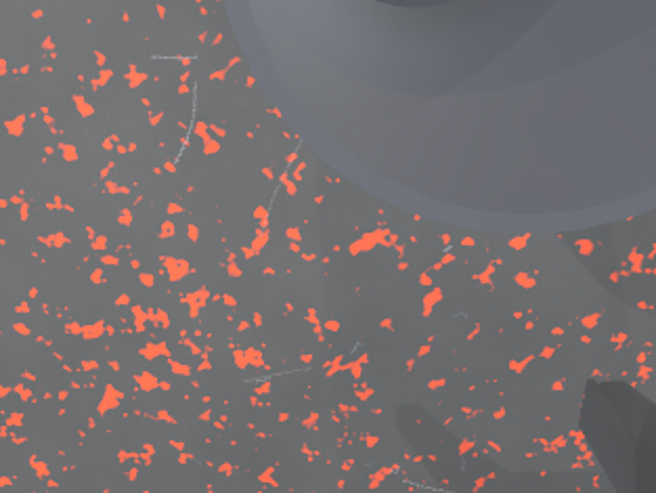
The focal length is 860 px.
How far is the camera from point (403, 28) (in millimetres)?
202

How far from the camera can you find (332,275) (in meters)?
0.253

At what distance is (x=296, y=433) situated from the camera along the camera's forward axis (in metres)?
0.274

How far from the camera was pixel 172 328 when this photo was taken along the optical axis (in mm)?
256

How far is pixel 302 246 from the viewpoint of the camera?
248mm

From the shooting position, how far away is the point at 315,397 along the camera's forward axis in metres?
0.269

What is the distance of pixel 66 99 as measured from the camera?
0.227m

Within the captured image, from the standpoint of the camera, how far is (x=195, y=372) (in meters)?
0.263

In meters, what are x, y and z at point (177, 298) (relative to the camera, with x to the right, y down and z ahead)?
(-0.045, 0.016, 0.252)

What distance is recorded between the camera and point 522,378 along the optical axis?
0.888ft
